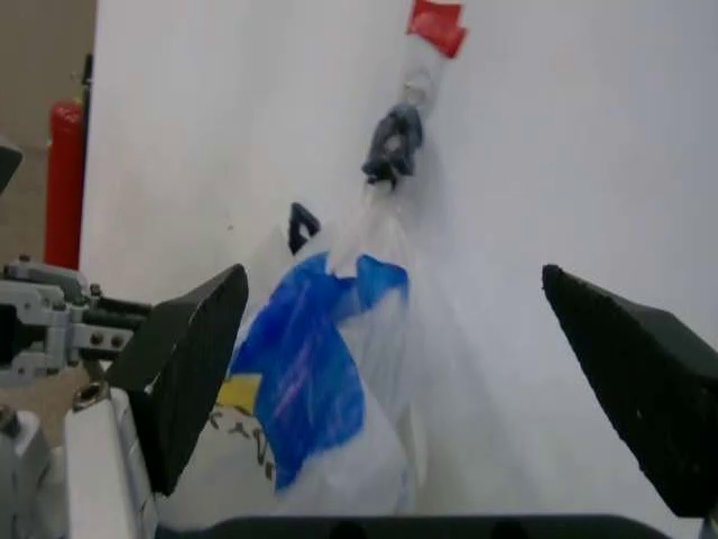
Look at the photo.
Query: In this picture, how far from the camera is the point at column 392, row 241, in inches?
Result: Close to 14.1 in.
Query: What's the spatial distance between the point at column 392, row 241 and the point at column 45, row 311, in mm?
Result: ~264 mm
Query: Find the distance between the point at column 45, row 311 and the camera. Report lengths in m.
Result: The depth is 0.194 m.
